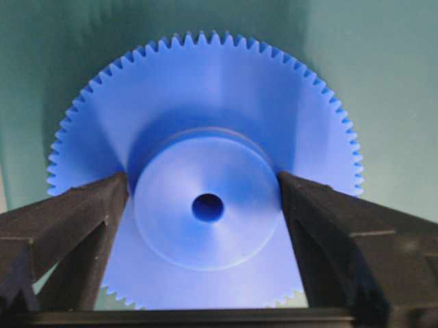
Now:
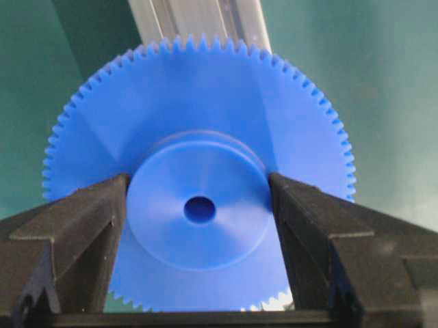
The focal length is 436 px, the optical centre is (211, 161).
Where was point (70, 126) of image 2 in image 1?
moved
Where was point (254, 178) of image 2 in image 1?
moved
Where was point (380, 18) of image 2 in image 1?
out of view
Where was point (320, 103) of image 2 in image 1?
moved
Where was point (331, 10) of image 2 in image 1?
out of view
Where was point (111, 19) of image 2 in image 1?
out of view
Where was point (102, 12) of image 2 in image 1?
out of view
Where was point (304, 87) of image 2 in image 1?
moved
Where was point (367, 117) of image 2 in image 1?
out of view
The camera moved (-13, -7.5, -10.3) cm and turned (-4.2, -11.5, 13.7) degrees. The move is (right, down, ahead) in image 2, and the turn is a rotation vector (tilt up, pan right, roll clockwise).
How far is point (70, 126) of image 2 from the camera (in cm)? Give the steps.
In image 1: it moved, so can't triangulate
Depth by eye ≈ 15.7 cm
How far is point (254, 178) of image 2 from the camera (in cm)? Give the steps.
In image 1: it moved, so can't triangulate
Depth by eye ≈ 15.2 cm
